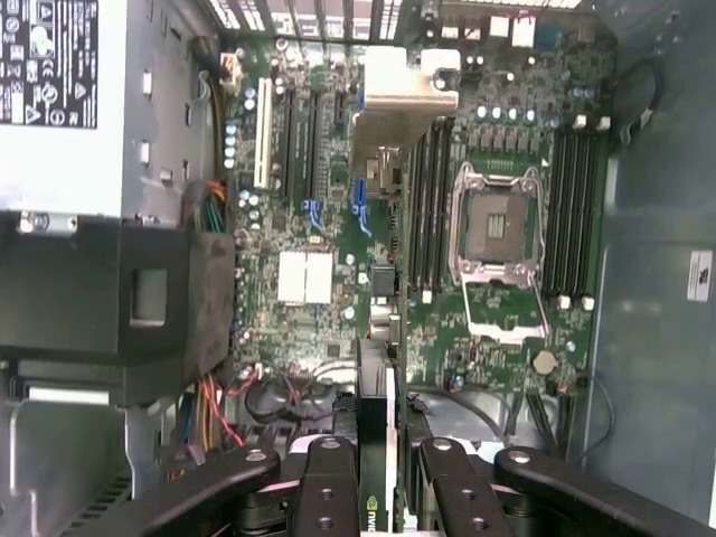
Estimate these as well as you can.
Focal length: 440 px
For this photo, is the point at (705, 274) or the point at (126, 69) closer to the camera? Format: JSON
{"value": "point at (126, 69)"}
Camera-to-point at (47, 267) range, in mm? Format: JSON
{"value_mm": 224}
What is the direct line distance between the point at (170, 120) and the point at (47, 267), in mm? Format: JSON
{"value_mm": 117}
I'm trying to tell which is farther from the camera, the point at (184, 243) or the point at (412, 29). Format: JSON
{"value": "point at (412, 29)"}
